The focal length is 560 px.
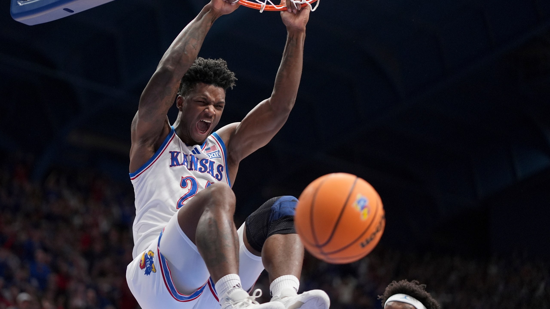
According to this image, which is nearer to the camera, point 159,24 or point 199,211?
point 199,211

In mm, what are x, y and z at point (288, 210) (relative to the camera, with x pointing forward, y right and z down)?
(3578, 85, 356)

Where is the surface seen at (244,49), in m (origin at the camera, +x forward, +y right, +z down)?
(13.72, -0.75, -2.55)

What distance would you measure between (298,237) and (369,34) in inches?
440

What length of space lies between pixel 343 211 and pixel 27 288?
26.2 feet

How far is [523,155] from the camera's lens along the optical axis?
1956 cm

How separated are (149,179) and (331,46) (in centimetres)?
1064

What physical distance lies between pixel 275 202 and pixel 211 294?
0.72 metres

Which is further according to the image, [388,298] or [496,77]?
[496,77]

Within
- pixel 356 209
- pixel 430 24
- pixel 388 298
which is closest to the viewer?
pixel 356 209

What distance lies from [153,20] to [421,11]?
19.9 ft

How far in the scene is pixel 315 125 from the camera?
54.8ft

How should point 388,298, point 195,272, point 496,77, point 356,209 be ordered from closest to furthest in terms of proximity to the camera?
point 356,209 → point 195,272 → point 388,298 → point 496,77

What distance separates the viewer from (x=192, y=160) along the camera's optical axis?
13.0ft

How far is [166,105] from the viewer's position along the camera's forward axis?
367 cm

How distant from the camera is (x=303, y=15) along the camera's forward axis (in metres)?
4.30

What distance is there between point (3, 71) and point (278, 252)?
1393 cm

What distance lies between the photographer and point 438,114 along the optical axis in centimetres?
1694

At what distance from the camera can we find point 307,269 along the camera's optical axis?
676 inches

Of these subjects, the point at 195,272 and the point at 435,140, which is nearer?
the point at 195,272

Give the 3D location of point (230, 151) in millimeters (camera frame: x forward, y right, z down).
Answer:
(4301, -337, -22)

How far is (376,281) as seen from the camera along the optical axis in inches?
703

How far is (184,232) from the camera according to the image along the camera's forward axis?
330cm
